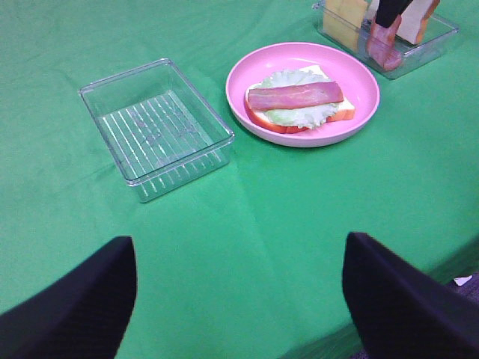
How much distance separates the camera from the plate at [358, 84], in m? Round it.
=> 0.54
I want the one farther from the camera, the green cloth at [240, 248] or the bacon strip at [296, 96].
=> bacon strip
